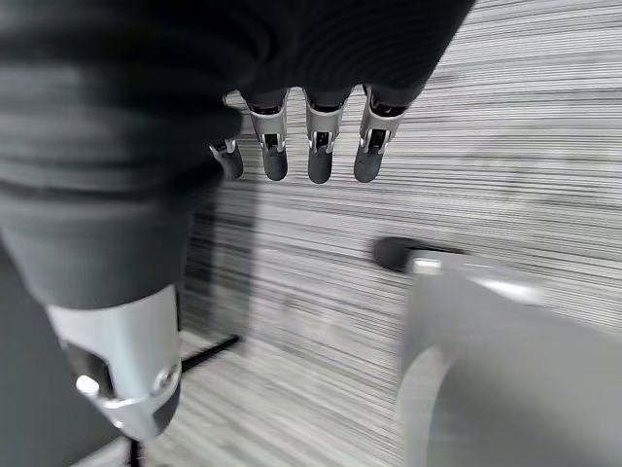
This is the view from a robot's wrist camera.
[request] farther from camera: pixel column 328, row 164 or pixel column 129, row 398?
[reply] I'd go with pixel column 328, row 164.
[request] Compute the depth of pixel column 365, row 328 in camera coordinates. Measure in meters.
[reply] Looks like 0.640 metres.
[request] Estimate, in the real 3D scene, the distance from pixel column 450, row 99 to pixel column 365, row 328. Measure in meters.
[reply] Just about 0.455 metres.
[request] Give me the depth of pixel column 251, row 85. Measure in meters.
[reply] The camera is 0.082 metres from pixel column 251, row 85.
